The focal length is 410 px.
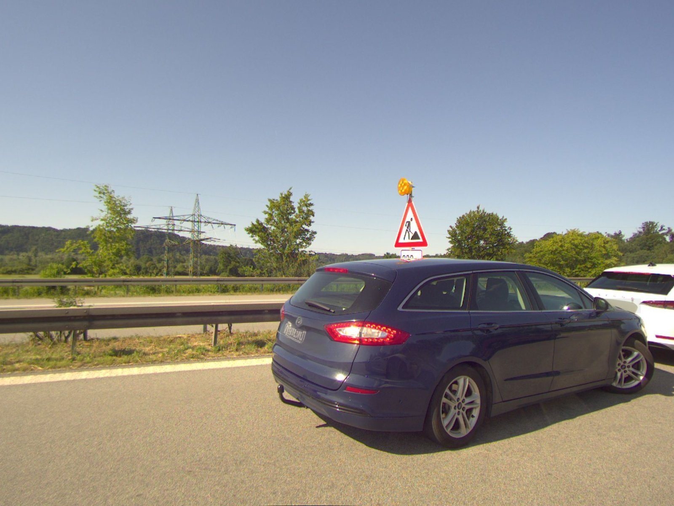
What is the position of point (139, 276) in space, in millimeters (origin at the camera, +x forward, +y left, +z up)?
(17691, 8645, -994)

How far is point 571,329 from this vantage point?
425cm

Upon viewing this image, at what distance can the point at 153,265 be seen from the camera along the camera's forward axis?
20829 millimetres

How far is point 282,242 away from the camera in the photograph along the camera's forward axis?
2712 centimetres

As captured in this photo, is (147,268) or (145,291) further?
(147,268)

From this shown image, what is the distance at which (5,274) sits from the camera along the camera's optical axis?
15.6m

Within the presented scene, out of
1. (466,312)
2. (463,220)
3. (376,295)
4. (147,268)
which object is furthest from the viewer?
(463,220)

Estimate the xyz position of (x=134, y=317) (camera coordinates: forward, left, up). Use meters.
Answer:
(5.73, 2.88, -0.88)

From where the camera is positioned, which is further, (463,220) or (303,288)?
(463,220)

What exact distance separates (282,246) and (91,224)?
10787mm

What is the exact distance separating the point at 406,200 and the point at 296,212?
719 inches

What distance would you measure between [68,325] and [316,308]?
370 cm

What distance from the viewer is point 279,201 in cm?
2705

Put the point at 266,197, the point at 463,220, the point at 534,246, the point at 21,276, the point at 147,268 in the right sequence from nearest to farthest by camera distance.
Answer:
the point at 21,276 < the point at 147,268 < the point at 266,197 < the point at 463,220 < the point at 534,246

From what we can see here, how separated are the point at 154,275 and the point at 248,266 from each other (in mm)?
10486

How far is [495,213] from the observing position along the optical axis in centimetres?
3894

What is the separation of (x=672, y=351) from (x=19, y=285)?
2311 centimetres

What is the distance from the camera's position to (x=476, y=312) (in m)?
3.60

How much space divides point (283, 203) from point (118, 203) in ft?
32.4

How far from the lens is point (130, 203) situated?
22.3 metres

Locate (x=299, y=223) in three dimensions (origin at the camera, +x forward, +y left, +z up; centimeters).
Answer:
(2653, 245, 182)

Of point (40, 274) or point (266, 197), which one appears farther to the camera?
point (266, 197)

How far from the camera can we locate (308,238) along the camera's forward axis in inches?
1065
